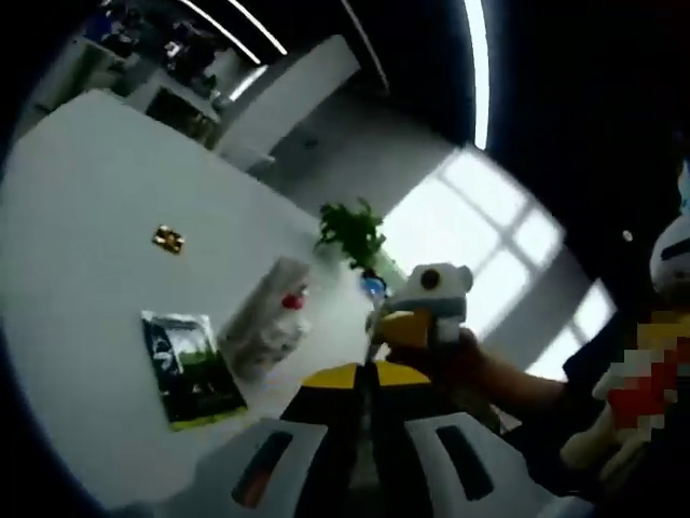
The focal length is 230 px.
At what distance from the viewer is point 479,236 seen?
7.342 feet

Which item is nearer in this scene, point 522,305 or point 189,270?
point 189,270

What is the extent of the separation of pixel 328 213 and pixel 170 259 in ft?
2.896

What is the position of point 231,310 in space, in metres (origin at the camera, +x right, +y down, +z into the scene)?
(-0.218, 0.095, 0.372)

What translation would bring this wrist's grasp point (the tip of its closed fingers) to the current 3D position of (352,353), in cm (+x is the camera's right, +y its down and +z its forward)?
(0.7, 21.8, 48.6)

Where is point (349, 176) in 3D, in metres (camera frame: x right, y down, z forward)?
(-0.006, -1.104, 2.969)

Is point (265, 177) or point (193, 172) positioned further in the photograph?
point (265, 177)

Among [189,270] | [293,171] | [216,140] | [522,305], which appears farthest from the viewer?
[293,171]

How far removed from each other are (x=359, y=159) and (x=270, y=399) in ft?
10.242

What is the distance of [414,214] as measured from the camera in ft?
8.473

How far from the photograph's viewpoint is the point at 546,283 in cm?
182.4

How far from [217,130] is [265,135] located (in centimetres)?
68.0

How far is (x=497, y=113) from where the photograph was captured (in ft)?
5.866

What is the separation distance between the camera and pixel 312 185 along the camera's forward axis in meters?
3.143

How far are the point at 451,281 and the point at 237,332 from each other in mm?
286

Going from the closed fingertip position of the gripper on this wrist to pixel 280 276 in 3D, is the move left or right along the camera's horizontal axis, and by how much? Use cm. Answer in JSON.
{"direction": "left", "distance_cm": 8.0}

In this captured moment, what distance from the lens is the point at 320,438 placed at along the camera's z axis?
5.0cm

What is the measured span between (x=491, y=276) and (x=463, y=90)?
225.6 centimetres

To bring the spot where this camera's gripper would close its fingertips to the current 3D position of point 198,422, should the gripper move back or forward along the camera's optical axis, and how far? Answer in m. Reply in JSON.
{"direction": "forward", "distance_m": 0.044}

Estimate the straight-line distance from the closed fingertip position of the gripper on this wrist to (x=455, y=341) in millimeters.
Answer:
118

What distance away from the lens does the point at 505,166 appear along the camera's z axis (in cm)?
220.6

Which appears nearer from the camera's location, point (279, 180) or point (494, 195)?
point (494, 195)

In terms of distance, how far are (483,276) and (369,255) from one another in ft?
5.601

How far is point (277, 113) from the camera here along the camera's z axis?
7.936 feet

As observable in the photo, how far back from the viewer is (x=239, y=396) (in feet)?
0.806

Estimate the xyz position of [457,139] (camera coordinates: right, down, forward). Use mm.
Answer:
(1433, -1579, 2525)

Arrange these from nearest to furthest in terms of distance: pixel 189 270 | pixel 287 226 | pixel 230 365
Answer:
pixel 230 365 < pixel 189 270 < pixel 287 226
